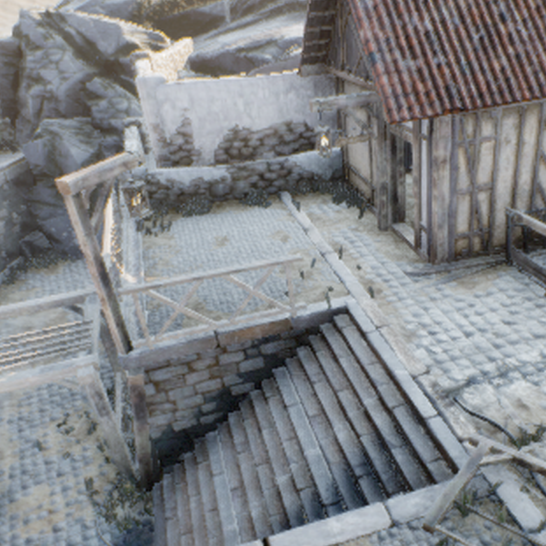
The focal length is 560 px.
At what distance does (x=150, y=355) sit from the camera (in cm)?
970

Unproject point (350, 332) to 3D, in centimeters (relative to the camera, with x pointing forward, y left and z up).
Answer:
(961, -137, -106)

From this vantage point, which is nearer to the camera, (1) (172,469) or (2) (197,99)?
(1) (172,469)

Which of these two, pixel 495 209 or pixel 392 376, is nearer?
pixel 392 376

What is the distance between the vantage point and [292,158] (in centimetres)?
1554

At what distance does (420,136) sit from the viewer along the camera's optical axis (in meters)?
10.4

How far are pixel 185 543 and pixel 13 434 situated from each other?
619 cm

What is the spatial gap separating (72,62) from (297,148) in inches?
466

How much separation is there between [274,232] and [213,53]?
13.1 m

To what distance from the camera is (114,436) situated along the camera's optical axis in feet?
35.2

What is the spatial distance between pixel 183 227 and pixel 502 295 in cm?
813

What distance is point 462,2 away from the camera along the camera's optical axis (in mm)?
10283

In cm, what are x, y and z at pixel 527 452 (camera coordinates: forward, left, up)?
(643, -313, -220)

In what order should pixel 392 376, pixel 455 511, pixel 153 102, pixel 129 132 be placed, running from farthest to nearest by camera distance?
pixel 129 132 → pixel 153 102 → pixel 392 376 → pixel 455 511

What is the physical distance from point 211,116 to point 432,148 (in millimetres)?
7200

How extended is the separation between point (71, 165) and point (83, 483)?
1346 centimetres

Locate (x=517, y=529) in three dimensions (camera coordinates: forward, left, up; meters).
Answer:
(5.35, -2.52, -2.65)

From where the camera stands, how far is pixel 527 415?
6.99 meters

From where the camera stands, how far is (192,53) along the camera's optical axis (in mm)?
25631

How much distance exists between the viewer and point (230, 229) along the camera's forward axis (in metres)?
14.1

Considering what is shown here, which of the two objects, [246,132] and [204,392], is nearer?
[204,392]

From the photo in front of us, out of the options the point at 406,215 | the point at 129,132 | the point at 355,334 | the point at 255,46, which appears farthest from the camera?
the point at 255,46

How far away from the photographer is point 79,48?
934 inches
